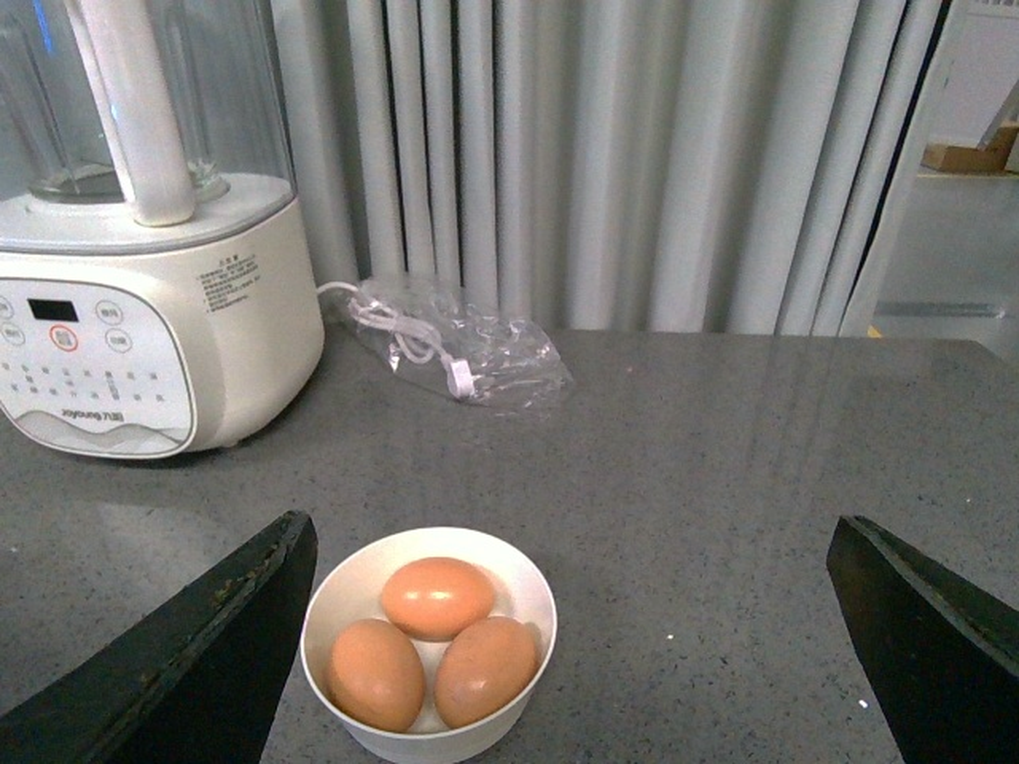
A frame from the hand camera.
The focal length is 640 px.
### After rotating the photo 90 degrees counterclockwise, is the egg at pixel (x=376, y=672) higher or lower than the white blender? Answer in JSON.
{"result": "higher"}

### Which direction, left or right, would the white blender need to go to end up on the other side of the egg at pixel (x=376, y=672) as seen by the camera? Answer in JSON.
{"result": "right"}

